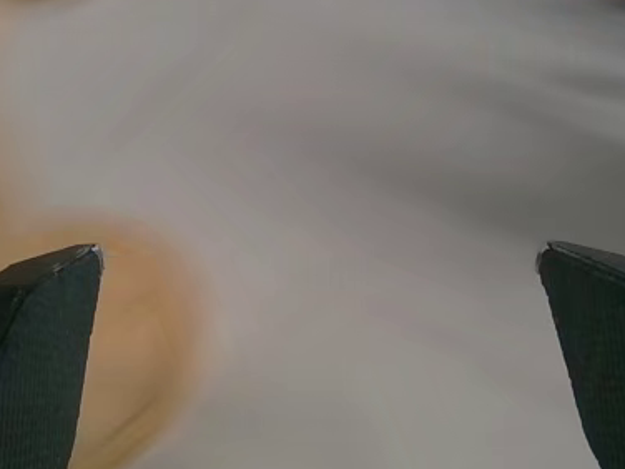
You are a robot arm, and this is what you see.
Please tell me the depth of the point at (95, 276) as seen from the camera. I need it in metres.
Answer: about 0.098 m
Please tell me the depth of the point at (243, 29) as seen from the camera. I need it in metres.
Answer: about 0.425 m
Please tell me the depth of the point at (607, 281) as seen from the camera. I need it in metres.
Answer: about 0.084 m
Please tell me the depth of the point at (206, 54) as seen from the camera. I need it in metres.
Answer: about 0.408 m
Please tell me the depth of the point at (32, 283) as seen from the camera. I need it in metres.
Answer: about 0.076 m
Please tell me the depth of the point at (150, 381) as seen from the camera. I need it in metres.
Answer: about 0.259 m
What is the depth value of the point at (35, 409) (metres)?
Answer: about 0.072 m
